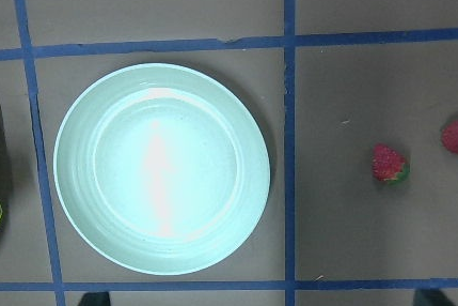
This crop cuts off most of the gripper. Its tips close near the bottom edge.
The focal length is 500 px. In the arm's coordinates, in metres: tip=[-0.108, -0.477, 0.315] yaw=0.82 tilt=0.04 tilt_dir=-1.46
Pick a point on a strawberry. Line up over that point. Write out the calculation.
Strawberry: pixel (391, 165)
Spot straight below the gripper: (255, 144)
Offset right in the picture ~ 0.119 m
Offset up in the picture ~ -0.019 m
Picture right, in the arm's axes = (cos(yaw), sin(yaw)) = (cos(0.82), sin(0.82)) = (0.682, 0.731)
Picture up, in the arm's axes = (-sin(yaw), cos(yaw)) = (-0.731, 0.682)
Move = offset right * picture right + offset up * picture up = 0.119 * (0.682, 0.731) + (-0.019) * (-0.731, 0.682) = (0.095, 0.074) m
Target = tip + move = (-0.108, -0.477) + (0.095, 0.074) = (-0.013, -0.403) m
Length of the move = sqrt(0.095**2 + 0.074**2) = 0.120 m
Lined up before the move (within 0.02 m)? 0.120 >= 0.02, so no
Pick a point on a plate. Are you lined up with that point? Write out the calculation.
Plate: pixel (160, 158)
Spot straight below the gripper: (255, 144)
Offset right in the picture ~ -0.088 m
Offset up in the picture ~ -0.015 m
Picture right, in the arm's axes = (cos(yaw), sin(yaw)) = (cos(0.82), sin(0.82)) = (0.682, 0.731)
Picture up, in the arm's axes = (-sin(yaw), cos(yaw)) = (-0.731, 0.682)
Move = offset right * picture right + offset up * picture up = -0.088 * (0.682, 0.731) + (-0.015) * (-0.731, 0.682) = (-0.049, -0.075) m
Target = tip + move = (-0.108, -0.477) + (-0.049, -0.075) = (-0.157, -0.552) m
Length of the move = sqrt((-0.049)**2 + (-0.075)**2) = 0.090 m
Lined up (within 0.02 m)? 0.090 >= 0.02, so no
